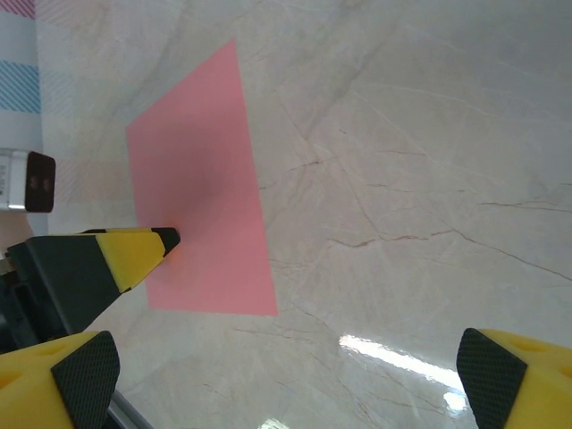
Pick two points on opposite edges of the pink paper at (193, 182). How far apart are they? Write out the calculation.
Real size ≈ 19.4 cm
Opposite edges: (178, 84), (213, 311)
Size in the image = √((213 - 178)² + (311 - 84)²) = 230 px
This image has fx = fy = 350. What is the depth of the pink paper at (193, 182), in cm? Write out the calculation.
Distance = focal length · real size / size in the image = 350 · 19.4 / 230 = 29.5 cm
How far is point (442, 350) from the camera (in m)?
0.160
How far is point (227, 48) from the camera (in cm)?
25.2
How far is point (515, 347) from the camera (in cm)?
7.6
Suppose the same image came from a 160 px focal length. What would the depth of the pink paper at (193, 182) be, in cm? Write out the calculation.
Distance = focal length · real size / size in the image = 160 · 19.4 / 230 = 13.5 cm
